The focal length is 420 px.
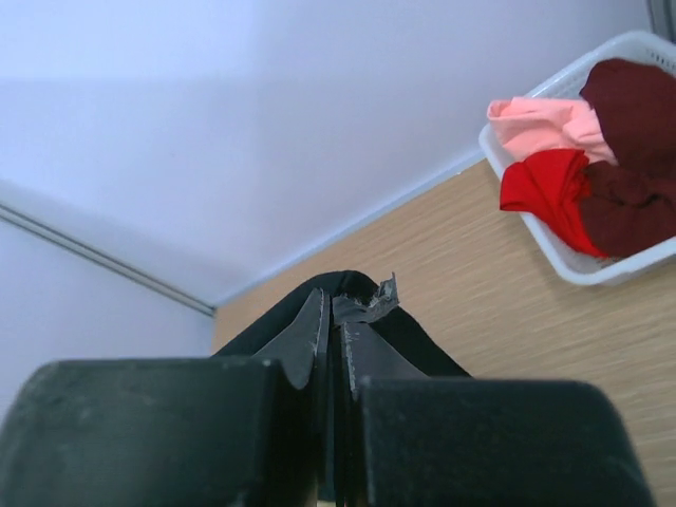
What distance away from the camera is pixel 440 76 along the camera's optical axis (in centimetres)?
70.9

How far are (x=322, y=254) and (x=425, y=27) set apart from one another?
20.34 inches

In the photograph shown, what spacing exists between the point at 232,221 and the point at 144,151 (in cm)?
24.1

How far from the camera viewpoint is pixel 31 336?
85.1cm

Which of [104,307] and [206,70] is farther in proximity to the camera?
[104,307]

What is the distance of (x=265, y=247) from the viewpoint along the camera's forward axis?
1032mm

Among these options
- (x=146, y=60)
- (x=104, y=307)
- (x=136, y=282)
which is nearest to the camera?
(x=146, y=60)

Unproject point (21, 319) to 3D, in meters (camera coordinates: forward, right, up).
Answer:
(0.850, -0.661, -0.138)

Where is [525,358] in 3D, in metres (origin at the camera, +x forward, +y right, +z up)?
(0.573, 0.259, -0.147)

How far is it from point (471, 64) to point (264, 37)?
0.346 metres

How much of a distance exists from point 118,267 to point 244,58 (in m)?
0.664

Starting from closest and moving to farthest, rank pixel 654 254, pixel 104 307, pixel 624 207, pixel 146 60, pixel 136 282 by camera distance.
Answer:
1. pixel 654 254
2. pixel 624 207
3. pixel 146 60
4. pixel 104 307
5. pixel 136 282

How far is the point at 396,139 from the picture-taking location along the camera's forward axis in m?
0.803

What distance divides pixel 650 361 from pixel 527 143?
344 millimetres

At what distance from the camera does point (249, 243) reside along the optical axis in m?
1.020

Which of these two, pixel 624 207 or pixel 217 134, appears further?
pixel 217 134

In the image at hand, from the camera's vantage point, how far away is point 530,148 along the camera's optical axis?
0.631 meters

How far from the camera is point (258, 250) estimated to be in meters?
1.042

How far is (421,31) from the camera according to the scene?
0.650 meters

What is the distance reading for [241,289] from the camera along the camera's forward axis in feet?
3.797

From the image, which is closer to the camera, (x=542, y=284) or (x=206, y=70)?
(x=542, y=284)

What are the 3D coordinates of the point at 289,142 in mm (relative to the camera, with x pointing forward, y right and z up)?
(799, -96, 214)

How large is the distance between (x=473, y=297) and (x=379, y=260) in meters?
0.229
